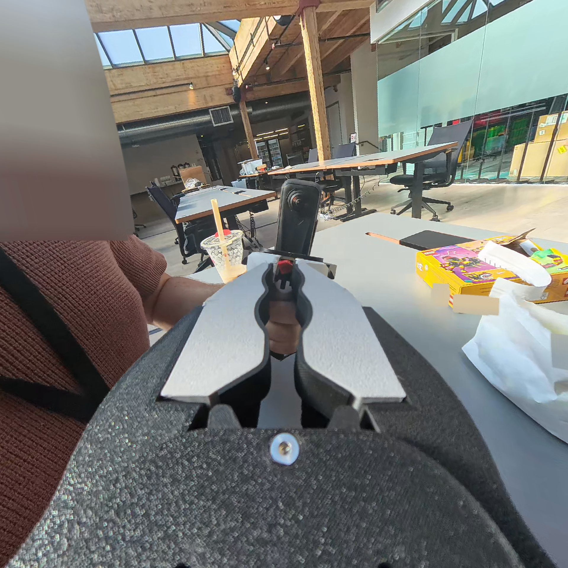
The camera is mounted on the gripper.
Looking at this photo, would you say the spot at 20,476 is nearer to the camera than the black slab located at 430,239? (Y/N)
Y
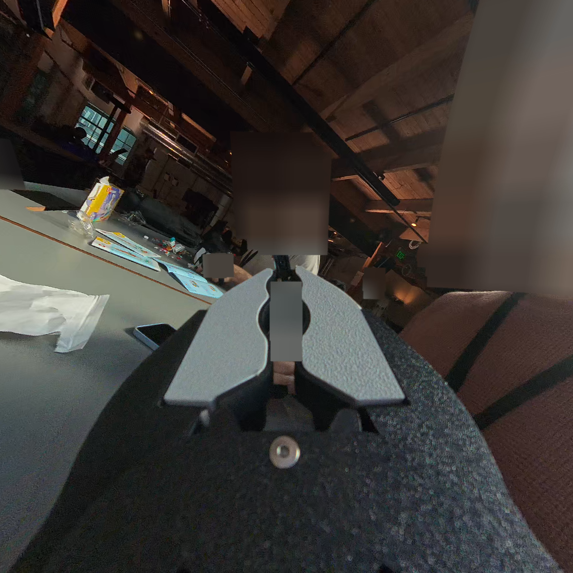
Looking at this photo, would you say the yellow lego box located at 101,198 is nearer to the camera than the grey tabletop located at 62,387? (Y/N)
N
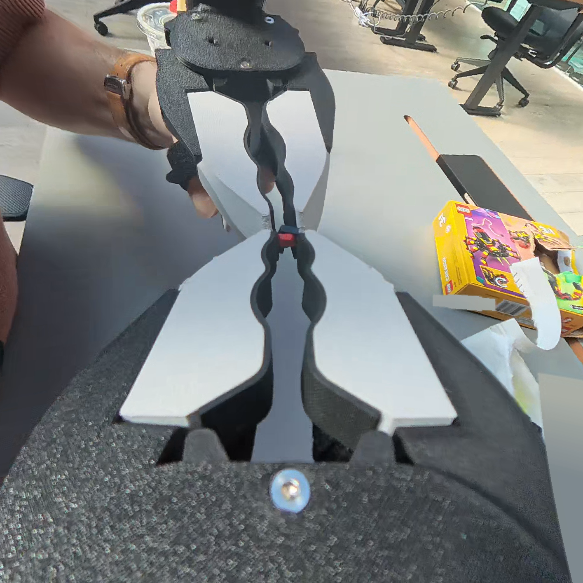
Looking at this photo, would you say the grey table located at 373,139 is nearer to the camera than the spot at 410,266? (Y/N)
N
